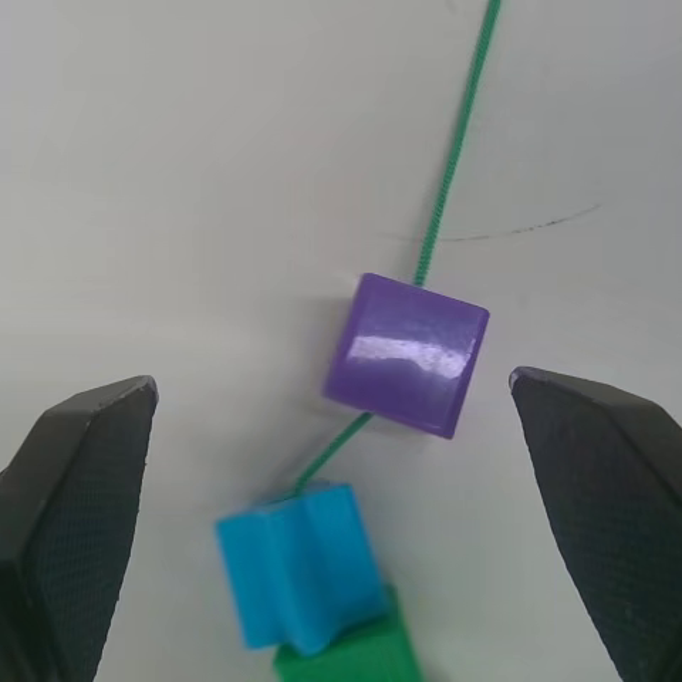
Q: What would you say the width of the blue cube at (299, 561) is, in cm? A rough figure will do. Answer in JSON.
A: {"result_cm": 3}
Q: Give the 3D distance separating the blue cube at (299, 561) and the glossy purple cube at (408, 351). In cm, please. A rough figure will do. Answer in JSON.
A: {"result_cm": 5}
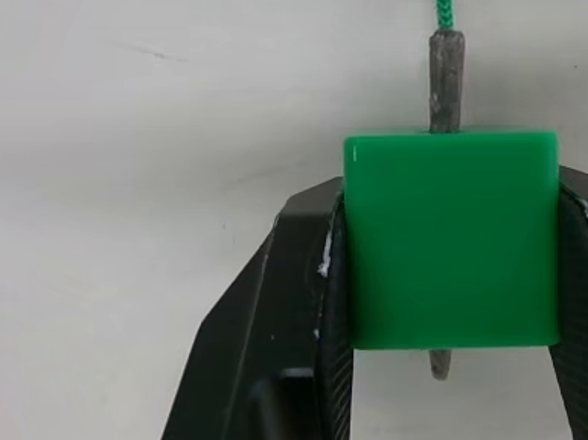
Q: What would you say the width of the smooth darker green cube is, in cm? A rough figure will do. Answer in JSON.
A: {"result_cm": 3}
